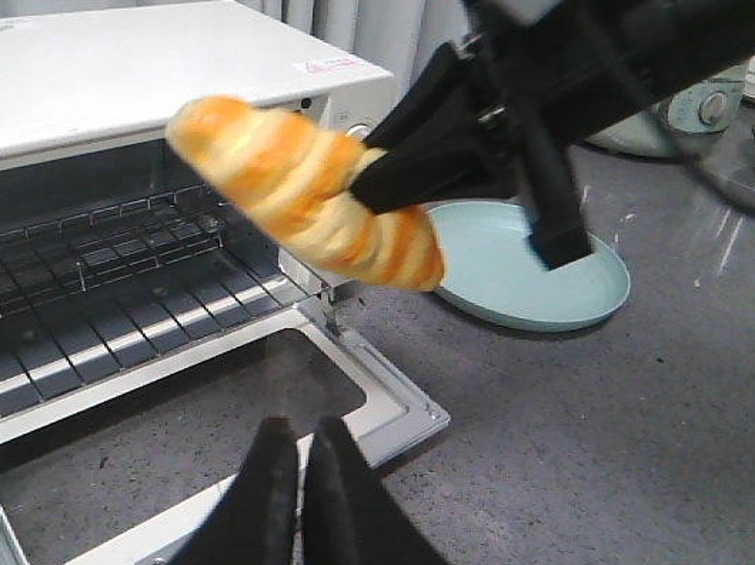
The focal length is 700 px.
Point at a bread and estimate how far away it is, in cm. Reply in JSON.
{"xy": [306, 191], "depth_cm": 30.2}
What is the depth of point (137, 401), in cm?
47.8
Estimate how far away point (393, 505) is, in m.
0.085
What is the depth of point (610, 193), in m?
0.824
